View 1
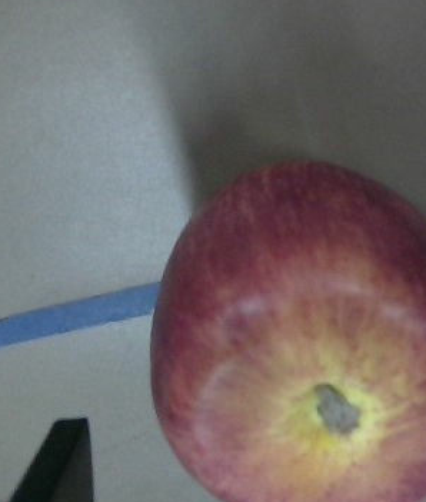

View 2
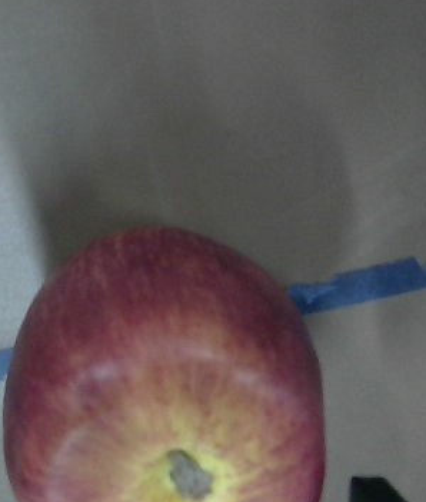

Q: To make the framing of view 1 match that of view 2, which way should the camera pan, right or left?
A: Right
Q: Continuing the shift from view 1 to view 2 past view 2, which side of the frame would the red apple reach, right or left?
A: Left
